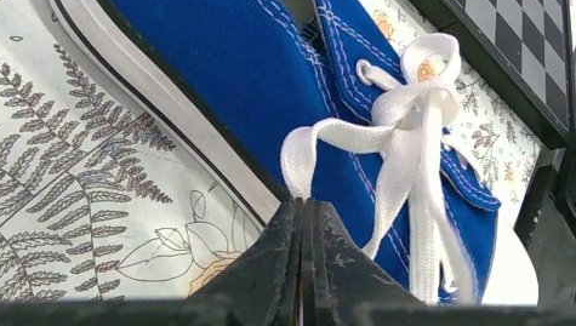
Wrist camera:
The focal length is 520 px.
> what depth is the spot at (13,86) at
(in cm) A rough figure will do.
15 cm
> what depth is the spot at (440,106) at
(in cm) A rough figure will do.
16 cm
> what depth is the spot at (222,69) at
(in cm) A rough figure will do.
15 cm
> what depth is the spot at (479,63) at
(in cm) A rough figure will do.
34 cm
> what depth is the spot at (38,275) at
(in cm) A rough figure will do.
15 cm
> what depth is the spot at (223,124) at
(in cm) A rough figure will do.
16 cm
